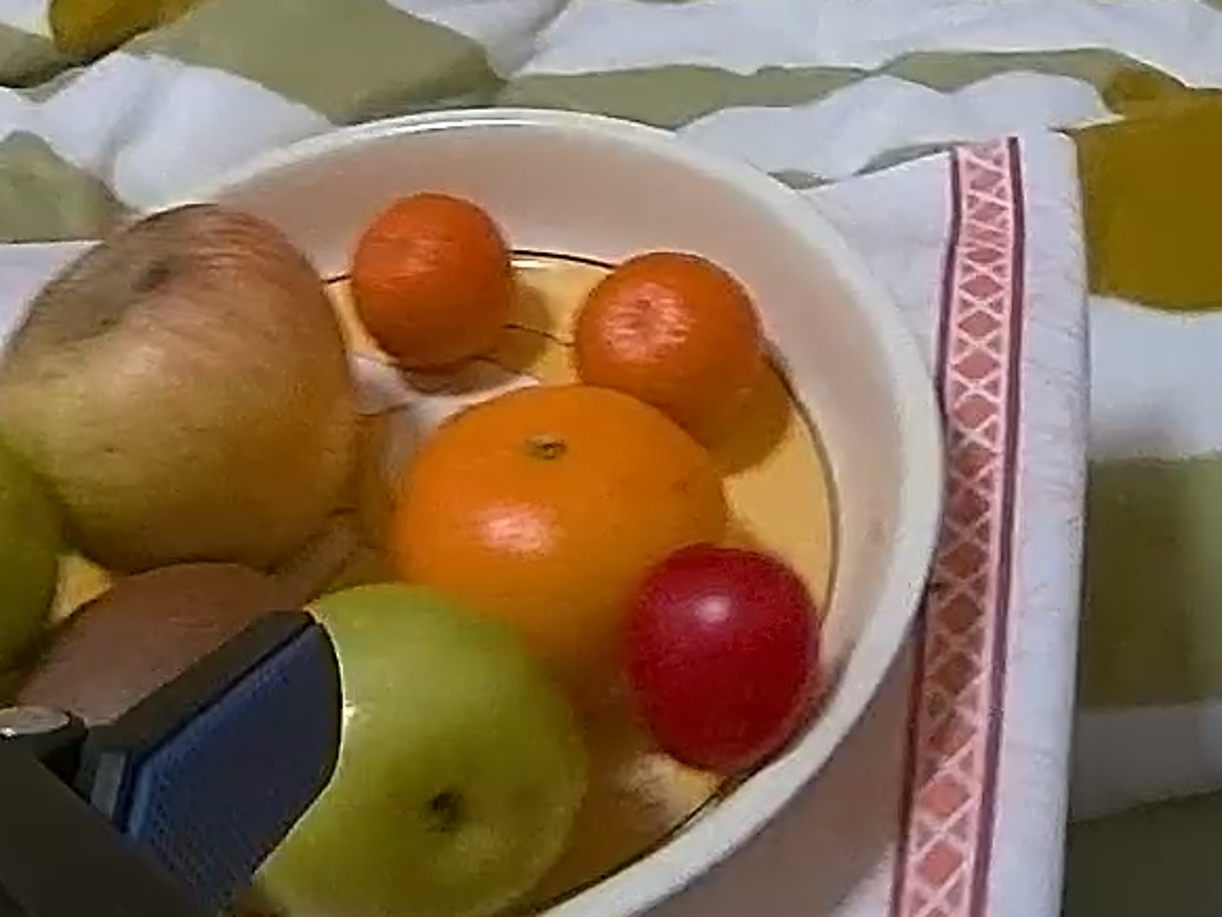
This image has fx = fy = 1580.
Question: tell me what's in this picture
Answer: a pale round bowl holding several fruits sits on a white cloth with a patterned stripe, with a dark and blue gripper finger reaching in from the lower left.

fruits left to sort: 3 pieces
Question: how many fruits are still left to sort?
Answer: there are 3 pieces left to sort.

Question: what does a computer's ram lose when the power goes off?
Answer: the data stored in it

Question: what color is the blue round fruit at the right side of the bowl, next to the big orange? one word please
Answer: red

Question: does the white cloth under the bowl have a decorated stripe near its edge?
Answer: yes, there's a pinkish criss-cross stripe along it.

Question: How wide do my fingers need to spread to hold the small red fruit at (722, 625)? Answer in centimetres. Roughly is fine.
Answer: 3

